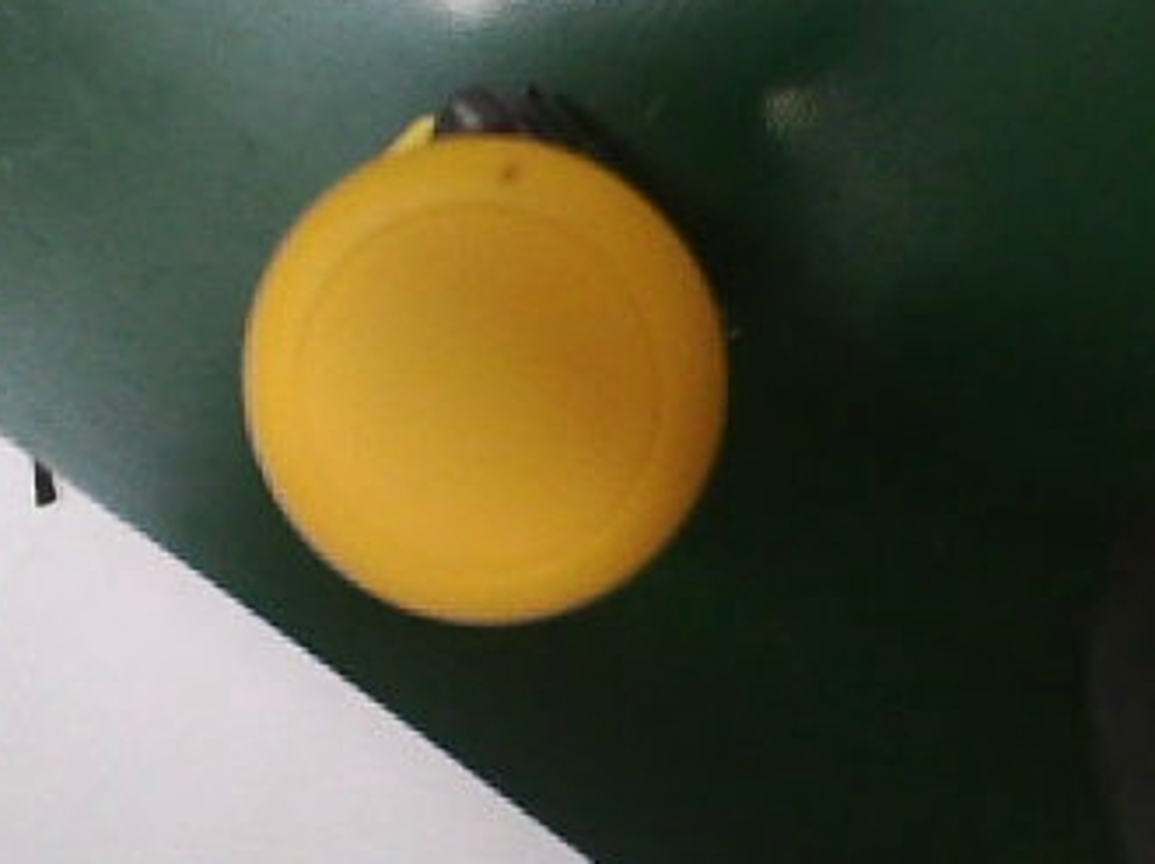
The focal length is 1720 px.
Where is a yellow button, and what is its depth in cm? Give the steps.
Pixel: (484, 330)
Edges: (486, 138), (486, 620)
Apparent size = 620 - 138 = 482 px
Physical size ~ 3.3 cm
Depth = focal length * physical size / apparent size = 1720 * 3.3 / 482 = 11.8 cm
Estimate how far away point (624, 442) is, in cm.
11.4
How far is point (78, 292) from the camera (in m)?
0.214
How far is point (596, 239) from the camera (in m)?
0.116
